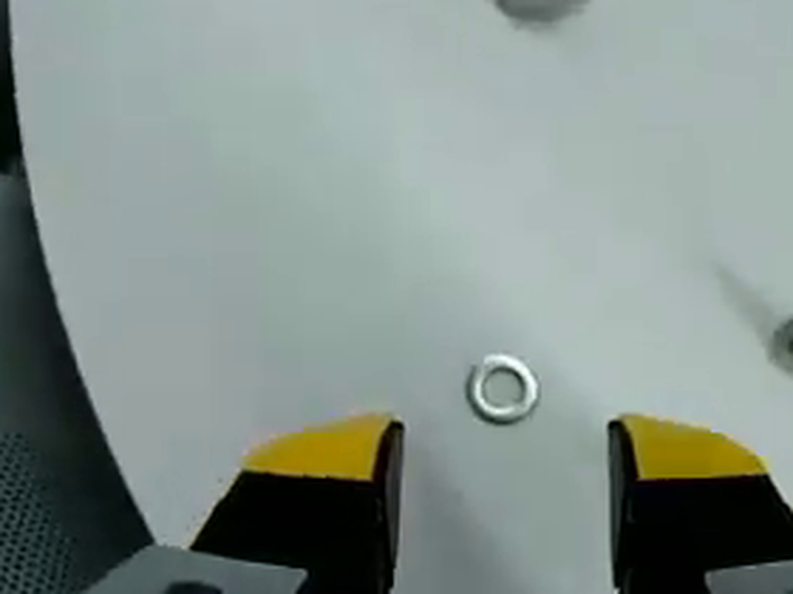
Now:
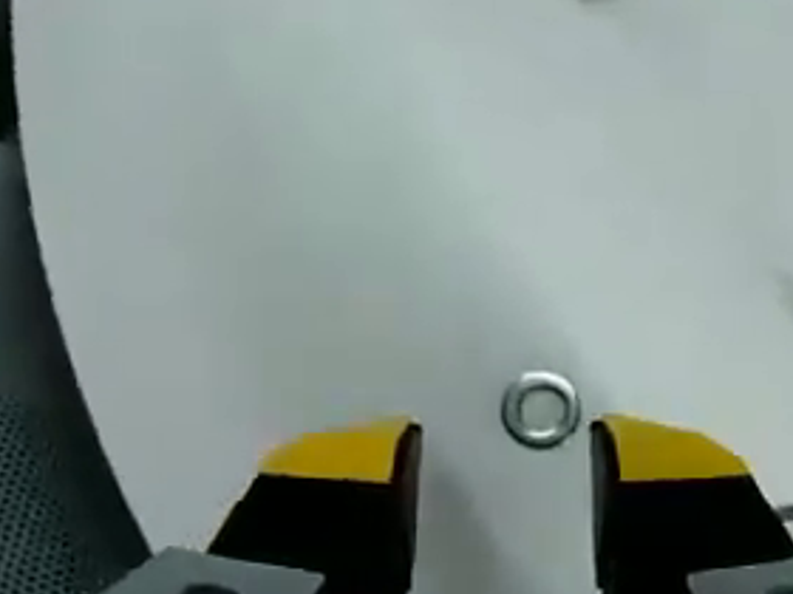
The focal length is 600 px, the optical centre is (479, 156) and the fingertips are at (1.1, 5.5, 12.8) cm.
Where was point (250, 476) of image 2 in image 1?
[234, 474]
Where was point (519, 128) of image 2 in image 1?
[473, 147]
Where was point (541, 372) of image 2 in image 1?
[500, 355]
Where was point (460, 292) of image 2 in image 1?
[425, 291]
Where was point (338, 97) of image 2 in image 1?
[312, 128]
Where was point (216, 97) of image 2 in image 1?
[204, 130]
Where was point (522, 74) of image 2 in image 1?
[475, 99]
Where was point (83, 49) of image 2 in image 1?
[80, 89]
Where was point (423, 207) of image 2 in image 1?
[390, 220]
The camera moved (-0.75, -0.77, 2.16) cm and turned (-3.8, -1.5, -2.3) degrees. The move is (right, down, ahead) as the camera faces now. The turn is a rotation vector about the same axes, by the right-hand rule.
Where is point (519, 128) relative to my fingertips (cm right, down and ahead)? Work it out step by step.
Match in image 1: (473, 147)
Lens distortion: small
Without the rotation = (473, 147) rotated by (3.8, 1.5, 2.3) degrees = (490, 107)
Parallax in x = 490 - 519 = -29 px
Pixels from centre = 490 - 479 = 11 px
Depth = (focal length * move right - pixels from centre * move ahead) / parallax = (600 * (-0.75) - 11 * 2.16) / (-29) = (-450 - 23.76) / (-29) = -473.76 / (-29) = 16.3 cm
Right of the camera = (x - centre x) * depth / focal length = (519 - 479) * 16.3 / 600 = 1.1 cm
Down from the camera = (y - centre y) * depth / focal length = (128 - 156) * 16.3 / 600 = -0.8 cm
From the fingertips = (right, down, depth) - fingertips = (1.1, -0.8, 16.3) - (1.1, 5.5, 12.8) = (0.0, -6.3, 3.5) cm
Between the fingers? no
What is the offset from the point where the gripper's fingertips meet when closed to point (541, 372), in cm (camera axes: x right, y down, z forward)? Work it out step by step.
Match in image 1: (500, 355)
Lens distortion: small
Without the rotation = (500, 355) rotated by (3.8, 1.5, 2.3) degrees = (508, 313)
Parallax in y = 313 - 372 = -59 px
Pixels from centre = 313 - 156 = 157 px
Depth = (focal length * move down - pixels from centre * move ahead) / parallax = (600 * (-0.77) - 157 * 2.16) / (-59) = (-462 - 339.12) / (-59) = -801.12 / (-59) = 13.6 cm
Right of the camera: about 1.5 cm
Down from the camera: about 5.2 cm
From the fingertips = (right, down, depth) - fingertips = (1.5, 5.2, 13.6) - (1.1, 5.5, 12.8) = (0.4, -0.3, 0.8) cm
Between the fingers? maybe
